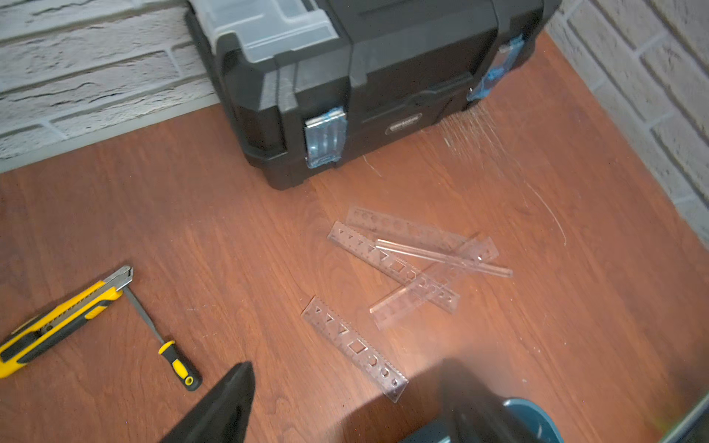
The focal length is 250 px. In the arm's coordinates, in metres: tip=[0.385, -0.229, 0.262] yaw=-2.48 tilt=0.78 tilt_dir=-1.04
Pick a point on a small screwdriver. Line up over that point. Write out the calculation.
Small screwdriver: at (177, 362)
Going straight down, the gripper lands at: (326, 324)
Error right in the picture ~ -0.174 m
Error up in the picture ~ -0.037 m
Picture right, in the arm's axes = (cos(yaw), sin(yaw)) = (cos(-2.48), sin(-2.48)) = (-0.789, -0.614)
Picture up, in the arm's axes = (-sin(yaw), cos(yaw)) = (0.614, -0.789)
Move = error right * picture right + error up * picture up = -0.174 * (-0.789, -0.614) + (-0.037) * (0.614, -0.789) = (0.115, 0.136) m
Target = tip + move = (0.385, -0.229) + (0.115, 0.136) = (0.500, -0.093) m
Length of the move = sqrt(0.115**2 + 0.136**2) = 0.178 m
Already lined up (within 0.02 m)? 0.178 >= 0.02, so no
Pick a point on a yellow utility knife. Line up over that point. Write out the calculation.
Yellow utility knife: at (57, 322)
Going straight down, the gripper lands at: (326, 324)
Error right in the picture ~ -0.311 m
Error up in the picture ~ 0.005 m
Picture right, in the arm's axes = (cos(yaw), sin(yaw)) = (cos(-2.48), sin(-2.48)) = (-0.789, -0.614)
Picture up, in the arm's axes = (-sin(yaw), cos(yaw)) = (0.614, -0.789)
Move = error right * picture right + error up * picture up = -0.311 * (-0.789, -0.614) + 0.005 * (0.614, -0.789) = (0.248, 0.187) m
Target = tip + move = (0.385, -0.229) + (0.248, 0.187) = (0.633, -0.042) m
Length of the move = sqrt(0.248**2 + 0.187**2) = 0.311 m
Already lined up (within 0.02 m)? 0.311 >= 0.02, so no
